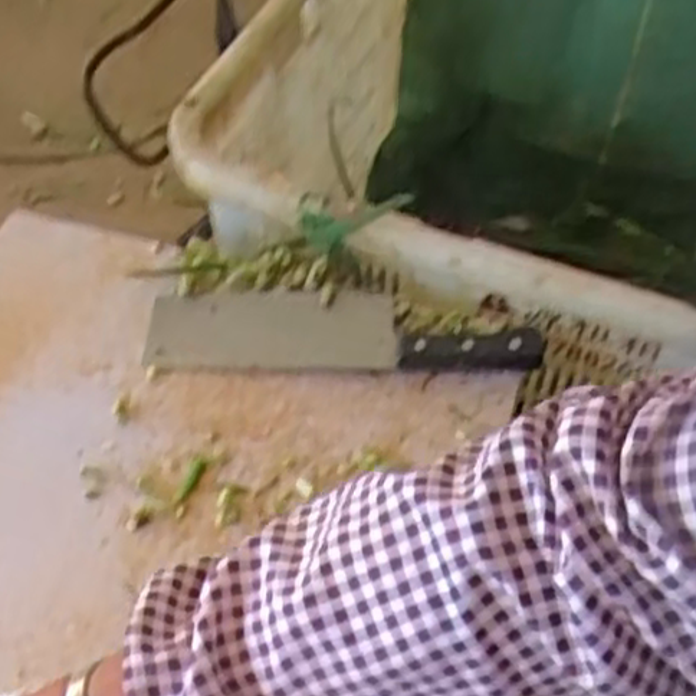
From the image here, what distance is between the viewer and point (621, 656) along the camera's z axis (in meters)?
0.341

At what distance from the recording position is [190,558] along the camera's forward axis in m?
0.616

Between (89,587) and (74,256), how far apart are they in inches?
9.87

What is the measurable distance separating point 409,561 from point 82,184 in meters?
0.957

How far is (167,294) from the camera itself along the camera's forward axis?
72.7 centimetres

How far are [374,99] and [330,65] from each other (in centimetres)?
16.2

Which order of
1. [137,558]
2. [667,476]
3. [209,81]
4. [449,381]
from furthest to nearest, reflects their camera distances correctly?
[209,81], [449,381], [137,558], [667,476]

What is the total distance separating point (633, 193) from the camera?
42.67 inches

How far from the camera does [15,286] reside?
2.366 ft

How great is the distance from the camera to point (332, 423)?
67.2cm

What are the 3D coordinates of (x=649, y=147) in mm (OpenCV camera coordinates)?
(296, -195, 1037)

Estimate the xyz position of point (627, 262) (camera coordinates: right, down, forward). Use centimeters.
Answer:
(29.7, -8.9, 110.7)

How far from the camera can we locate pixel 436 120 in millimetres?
1192

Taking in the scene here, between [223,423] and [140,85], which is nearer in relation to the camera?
[223,423]

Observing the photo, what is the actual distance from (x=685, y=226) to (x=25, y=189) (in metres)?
0.749

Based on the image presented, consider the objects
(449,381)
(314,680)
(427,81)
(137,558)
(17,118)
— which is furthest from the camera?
(17,118)

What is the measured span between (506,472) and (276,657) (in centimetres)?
11.2

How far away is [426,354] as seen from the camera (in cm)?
70.4

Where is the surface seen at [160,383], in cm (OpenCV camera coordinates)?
(-12.5, 2.4, 69.2)

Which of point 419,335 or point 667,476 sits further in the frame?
point 419,335

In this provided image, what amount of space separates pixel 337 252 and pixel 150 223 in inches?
21.27

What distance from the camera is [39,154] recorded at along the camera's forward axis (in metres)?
1.247

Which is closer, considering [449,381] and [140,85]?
[449,381]
